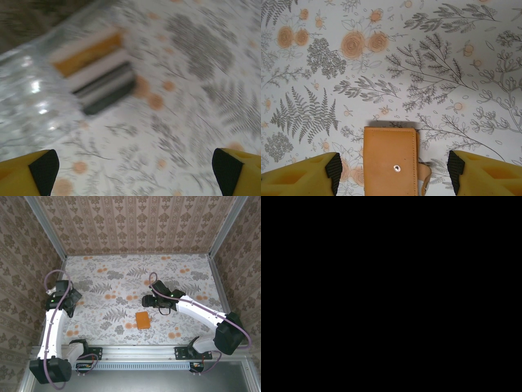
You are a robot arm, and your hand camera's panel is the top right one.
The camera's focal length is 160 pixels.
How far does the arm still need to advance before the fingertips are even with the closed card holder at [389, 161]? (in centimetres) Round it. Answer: 8
